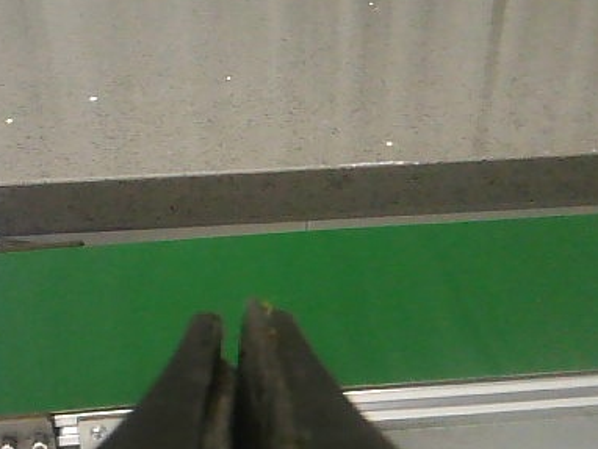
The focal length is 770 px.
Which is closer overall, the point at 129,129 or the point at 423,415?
the point at 423,415

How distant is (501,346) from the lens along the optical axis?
412 millimetres

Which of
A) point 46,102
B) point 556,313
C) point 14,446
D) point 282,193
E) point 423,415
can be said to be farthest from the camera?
point 46,102

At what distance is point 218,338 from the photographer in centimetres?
11.3

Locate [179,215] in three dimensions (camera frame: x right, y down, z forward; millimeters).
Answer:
(-85, -7, 541)

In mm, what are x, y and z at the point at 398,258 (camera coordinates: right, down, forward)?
(61, 21, 479)

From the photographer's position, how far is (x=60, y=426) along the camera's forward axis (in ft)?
1.204

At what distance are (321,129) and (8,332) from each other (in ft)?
0.935

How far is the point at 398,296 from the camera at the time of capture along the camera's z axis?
447 millimetres

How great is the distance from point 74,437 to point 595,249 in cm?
32.7

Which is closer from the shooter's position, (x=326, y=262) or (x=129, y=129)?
(x=326, y=262)

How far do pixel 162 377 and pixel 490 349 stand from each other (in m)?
0.336

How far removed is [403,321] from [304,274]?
0.068 m

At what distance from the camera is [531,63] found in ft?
2.406

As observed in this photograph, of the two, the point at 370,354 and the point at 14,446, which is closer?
the point at 14,446

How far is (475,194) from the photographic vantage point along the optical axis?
56.6cm

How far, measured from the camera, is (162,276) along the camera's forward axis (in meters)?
0.461

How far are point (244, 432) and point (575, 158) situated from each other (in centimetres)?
50.2

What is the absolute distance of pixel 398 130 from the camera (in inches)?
23.30

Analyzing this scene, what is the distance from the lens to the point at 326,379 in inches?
3.78

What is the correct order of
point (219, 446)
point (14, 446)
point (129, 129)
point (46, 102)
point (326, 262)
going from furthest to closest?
point (46, 102) > point (129, 129) > point (326, 262) > point (14, 446) > point (219, 446)

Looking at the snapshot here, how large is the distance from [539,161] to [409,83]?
16.6cm

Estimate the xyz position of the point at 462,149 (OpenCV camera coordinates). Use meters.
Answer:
(0.118, -0.055, 0.565)
